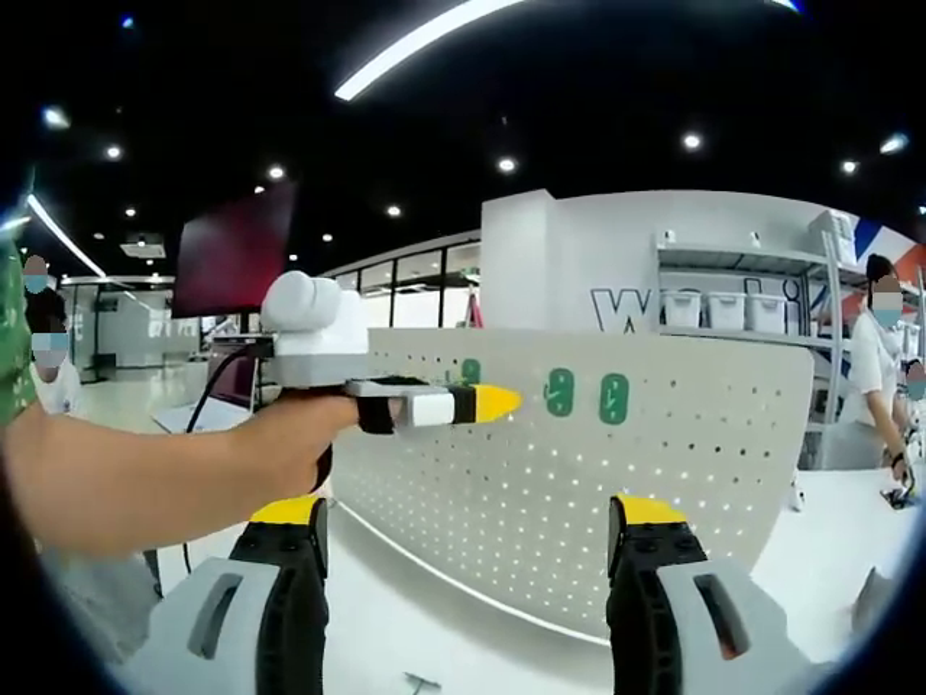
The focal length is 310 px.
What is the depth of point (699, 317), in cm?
165.0
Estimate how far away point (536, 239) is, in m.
2.557
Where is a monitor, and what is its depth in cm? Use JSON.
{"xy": [232, 246], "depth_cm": 64.0}
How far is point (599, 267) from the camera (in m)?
2.456
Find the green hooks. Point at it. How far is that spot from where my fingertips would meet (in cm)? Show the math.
Where the fingertips would meet: at (492, 483), depth ≈ 12.8 cm
Green hooks: at (559, 393), depth ≈ 27.5 cm
Ahead = object depth - fingertip depth = 27.5 - 12.8 = 14.7 cm
Right of the fingertips ≈ 7.4 cm
Down from the fingertips ≈ -2.3 cm
Distance = √(ahead² + right² + down²) = √(14.7² + 7.4² + (-2.3)²) = 16.6 cm
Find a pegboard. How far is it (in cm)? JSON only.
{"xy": [651, 478], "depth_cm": 21.9}
